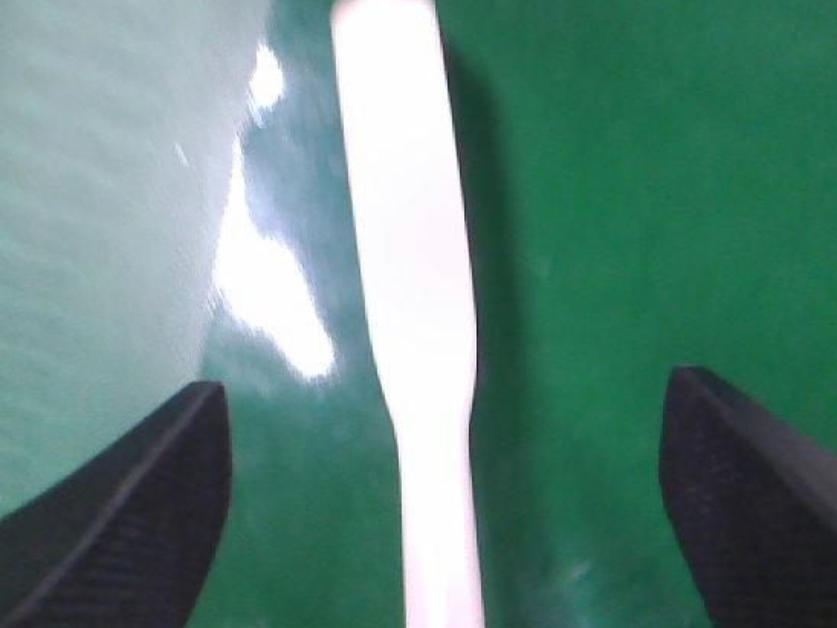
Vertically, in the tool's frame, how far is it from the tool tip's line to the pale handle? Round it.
11 centimetres down
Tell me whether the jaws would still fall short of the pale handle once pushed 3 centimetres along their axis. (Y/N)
Y
